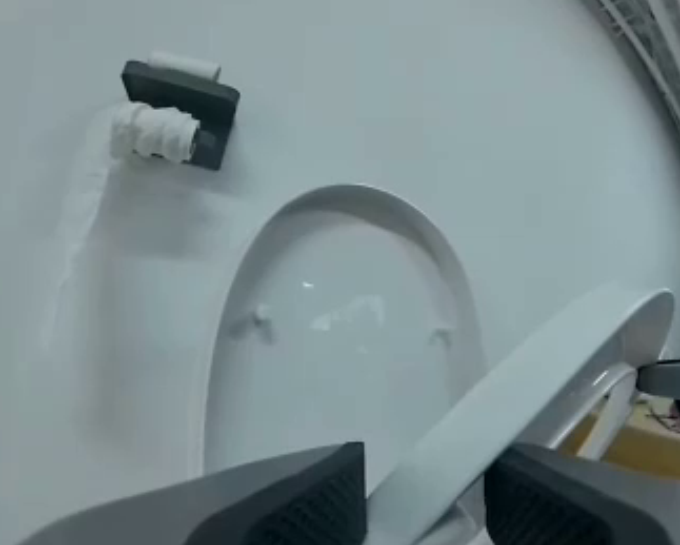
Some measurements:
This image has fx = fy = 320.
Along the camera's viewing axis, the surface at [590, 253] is 962 mm out.
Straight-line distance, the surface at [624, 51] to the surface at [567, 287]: 1733 mm.
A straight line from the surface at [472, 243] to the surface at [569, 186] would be 553 mm long.
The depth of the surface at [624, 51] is 1234 mm.
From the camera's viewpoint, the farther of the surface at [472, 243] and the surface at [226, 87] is the surface at [472, 243].
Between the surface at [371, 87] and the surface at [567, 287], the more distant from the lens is the surface at [567, 287].
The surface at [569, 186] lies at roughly 897 mm from the camera.
